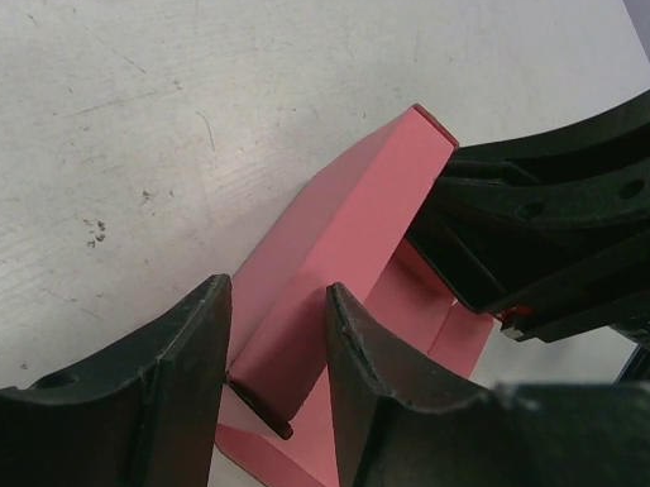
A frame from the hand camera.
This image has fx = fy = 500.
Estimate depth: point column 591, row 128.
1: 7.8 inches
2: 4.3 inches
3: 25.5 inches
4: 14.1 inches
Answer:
1
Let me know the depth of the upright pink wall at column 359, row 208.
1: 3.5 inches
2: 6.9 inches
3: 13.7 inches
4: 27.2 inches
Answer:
2
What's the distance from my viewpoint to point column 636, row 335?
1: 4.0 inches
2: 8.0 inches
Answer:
2
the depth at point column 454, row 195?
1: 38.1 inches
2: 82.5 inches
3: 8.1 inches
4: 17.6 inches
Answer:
3
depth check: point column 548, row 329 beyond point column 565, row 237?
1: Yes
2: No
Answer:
1
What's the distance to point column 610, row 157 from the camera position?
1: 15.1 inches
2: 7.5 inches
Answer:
2
